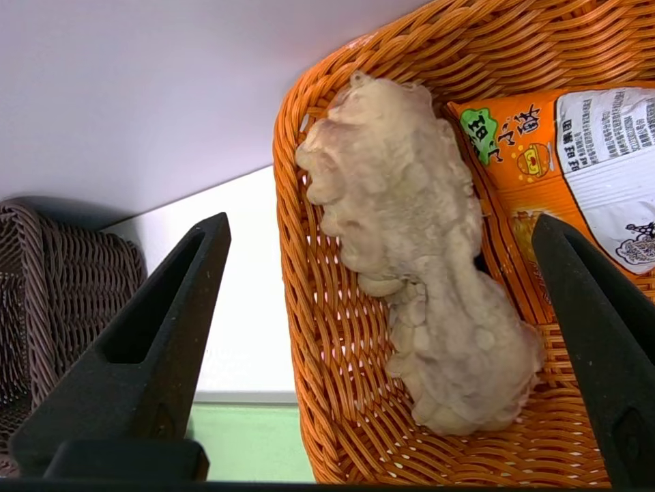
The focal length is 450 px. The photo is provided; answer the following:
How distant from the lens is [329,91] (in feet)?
0.689

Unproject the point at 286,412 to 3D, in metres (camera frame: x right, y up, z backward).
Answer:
(-0.028, -0.117, -0.312)

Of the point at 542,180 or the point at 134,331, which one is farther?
the point at 542,180

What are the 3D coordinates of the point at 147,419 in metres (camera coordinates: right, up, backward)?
(-0.030, -0.029, -0.074)

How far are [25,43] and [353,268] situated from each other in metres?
0.169

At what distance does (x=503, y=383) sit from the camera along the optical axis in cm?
17.2

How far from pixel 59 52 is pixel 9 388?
0.454 meters

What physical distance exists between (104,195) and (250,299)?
147 millimetres

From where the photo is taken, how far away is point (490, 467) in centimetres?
17.5

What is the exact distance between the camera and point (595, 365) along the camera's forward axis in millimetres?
92

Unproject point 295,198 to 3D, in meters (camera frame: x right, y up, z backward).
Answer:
(-0.015, 0.022, -0.209)

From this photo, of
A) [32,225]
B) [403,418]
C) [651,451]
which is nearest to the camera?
[651,451]

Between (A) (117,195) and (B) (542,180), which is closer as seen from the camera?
(B) (542,180)

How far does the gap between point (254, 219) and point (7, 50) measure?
19.2 centimetres

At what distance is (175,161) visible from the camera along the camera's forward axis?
32.0cm

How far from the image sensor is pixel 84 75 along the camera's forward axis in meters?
0.217

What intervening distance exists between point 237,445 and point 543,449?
23.2 cm

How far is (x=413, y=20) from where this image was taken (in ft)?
0.620

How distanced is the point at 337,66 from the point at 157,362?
0.168 m

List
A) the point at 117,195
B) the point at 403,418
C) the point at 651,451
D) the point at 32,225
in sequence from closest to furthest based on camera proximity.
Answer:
the point at 651,451, the point at 403,418, the point at 32,225, the point at 117,195

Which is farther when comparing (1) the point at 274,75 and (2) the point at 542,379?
(1) the point at 274,75

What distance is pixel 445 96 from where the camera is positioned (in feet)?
0.694

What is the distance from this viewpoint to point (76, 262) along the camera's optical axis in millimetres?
344
